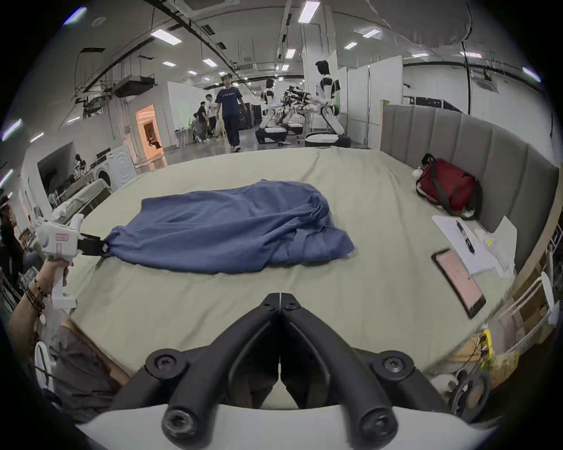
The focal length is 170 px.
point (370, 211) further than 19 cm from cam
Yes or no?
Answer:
Yes.
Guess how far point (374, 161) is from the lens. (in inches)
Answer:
Approximately 29.0 in.
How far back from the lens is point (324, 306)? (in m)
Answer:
Somewhere near 0.212 m.
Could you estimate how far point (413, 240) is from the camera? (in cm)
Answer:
Somewhere near 29.3 cm.
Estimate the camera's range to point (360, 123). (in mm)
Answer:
It's about 2814 mm away.
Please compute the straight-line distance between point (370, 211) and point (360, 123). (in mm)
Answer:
Around 3515 mm, point to point.
